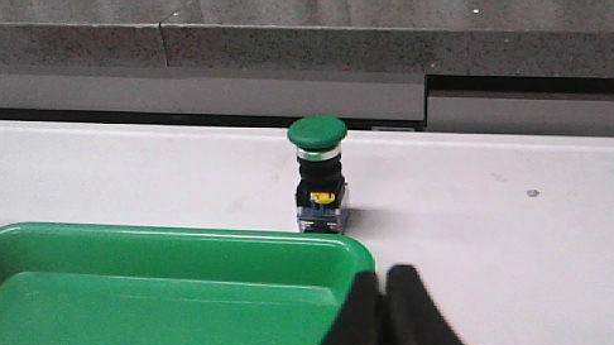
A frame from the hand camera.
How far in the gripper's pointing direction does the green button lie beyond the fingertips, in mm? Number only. 272
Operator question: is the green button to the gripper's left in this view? yes
